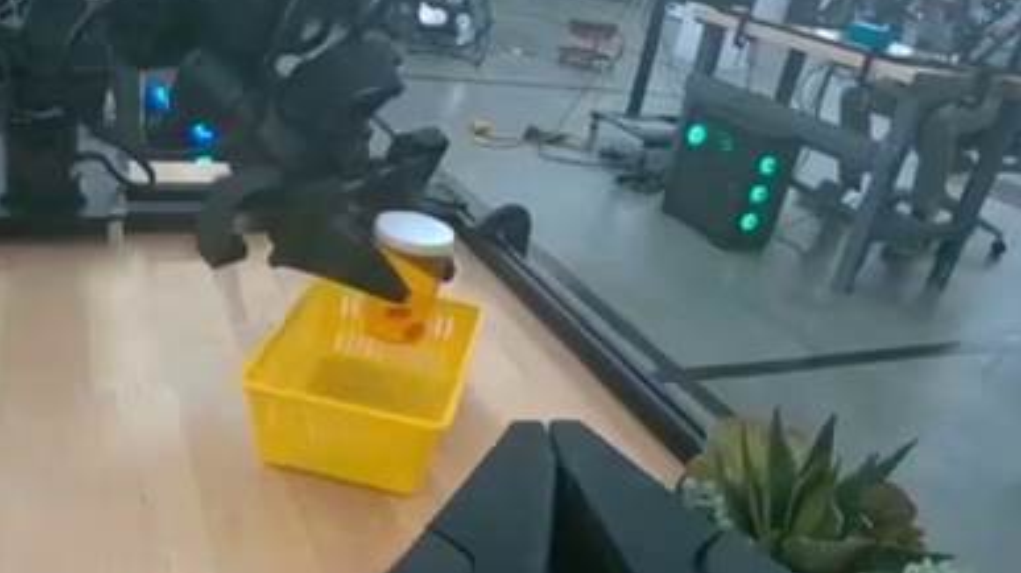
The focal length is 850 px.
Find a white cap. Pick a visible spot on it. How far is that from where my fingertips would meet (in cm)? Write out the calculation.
Where the fingertips would meet: pixel (531, 469), depth ≈ 10.9 cm
White cap: pixel (410, 233), depth ≈ 48.6 cm
Forward = object depth - fingertip depth = 48.6 - 10.9 = 37.7 cm
Right of the fingertips ≈ -3.3 cm
Down from the fingertips ≈ -7.1 cm
Total distance = √(forward² + right² + down²) = √(37.7² + (-3.3)² + (-7.1)²) = 38.5 cm
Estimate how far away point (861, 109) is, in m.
3.513
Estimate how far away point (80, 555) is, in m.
0.386
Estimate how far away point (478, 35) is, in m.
5.044
